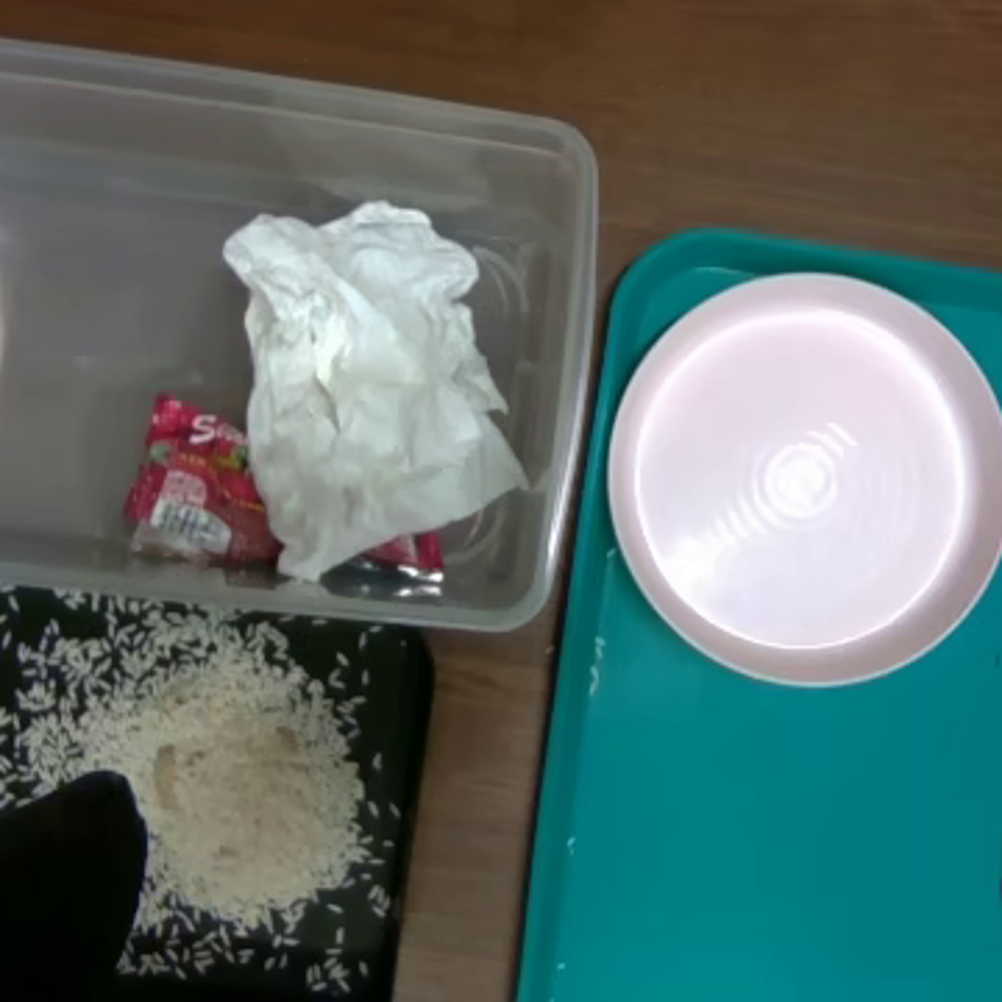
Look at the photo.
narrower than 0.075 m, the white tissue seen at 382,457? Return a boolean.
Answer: false
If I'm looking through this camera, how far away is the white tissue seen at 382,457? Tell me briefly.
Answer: From the lens, the white tissue seen at 382,457 is about 37.5 cm away.
